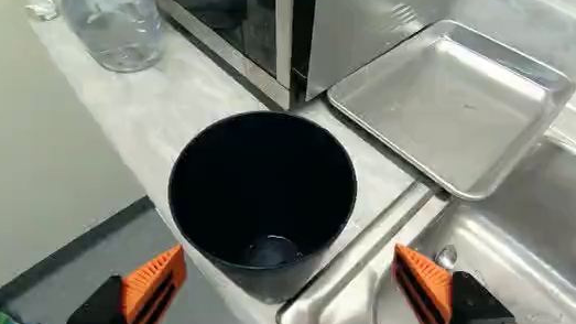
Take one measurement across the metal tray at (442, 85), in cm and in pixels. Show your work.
Real size: about 24.2 cm
Edges: (393, 49), (528, 149)
Size in pixels = sqrt((528 - 393)^2 + (149 - 49)^2) = 168 px
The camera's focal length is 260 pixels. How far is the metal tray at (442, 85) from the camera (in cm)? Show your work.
Distance = focal length * real size / size in pixels = 260 * 24.2 / 168 = 37.5 cm
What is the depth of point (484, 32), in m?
0.46
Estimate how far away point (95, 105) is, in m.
0.40
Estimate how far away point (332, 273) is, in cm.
27.9
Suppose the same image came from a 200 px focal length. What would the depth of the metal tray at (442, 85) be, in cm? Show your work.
Distance = focal length * real size / size in pixels = 200 * 24.2 / 168 = 28.8 cm
